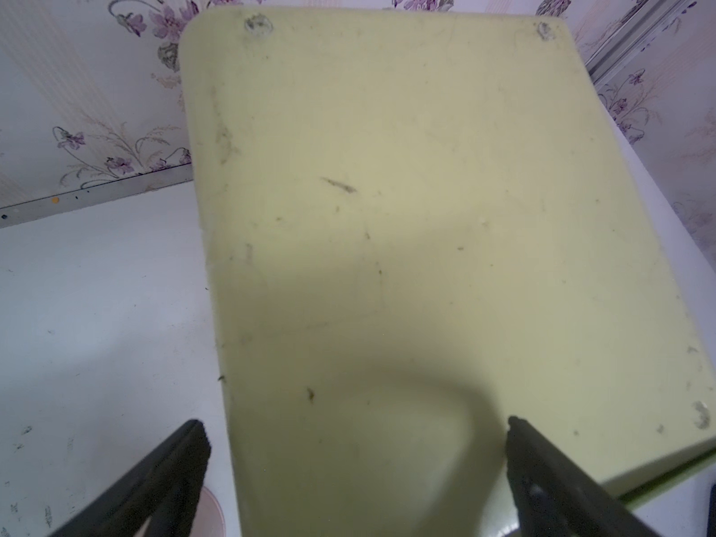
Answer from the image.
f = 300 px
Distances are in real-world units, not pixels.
Straight-line distance, the spot at pixel (279,519) to the spot at pixel (159,293): 275 millimetres.
From the look of it, the spot at pixel (327,287) is 98 millimetres from the camera.
The distance from the camera to the spot at pixel (159,293) is 292 millimetres.
In camera coordinates, the spot at pixel (279,519) has a depth of 80 millimetres.
The scene depth at the spot at pixel (693,506) is 339 millimetres.
Relative to the camera, the spot at pixel (533,293) sits at a depth of 113 millimetres.
